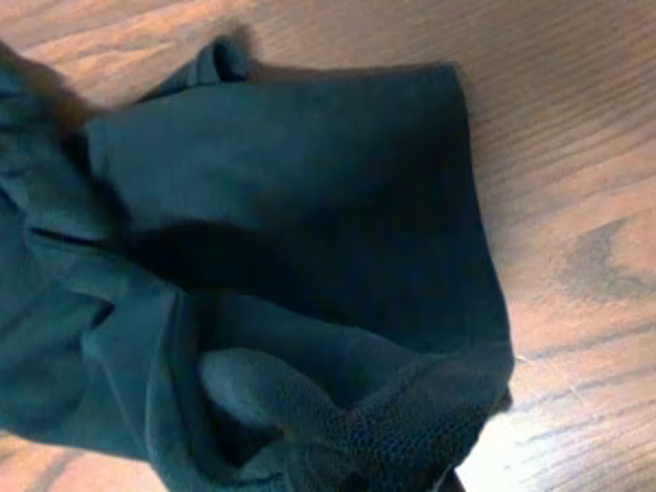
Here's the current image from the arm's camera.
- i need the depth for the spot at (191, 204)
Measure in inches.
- 14.8 in
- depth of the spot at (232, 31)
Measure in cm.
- 39.9 cm
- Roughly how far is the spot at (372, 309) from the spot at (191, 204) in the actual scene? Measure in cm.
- 10.9 cm
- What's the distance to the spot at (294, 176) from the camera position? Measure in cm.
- 36.8 cm
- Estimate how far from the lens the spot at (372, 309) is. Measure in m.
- 0.363 m
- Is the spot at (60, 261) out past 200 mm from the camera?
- yes
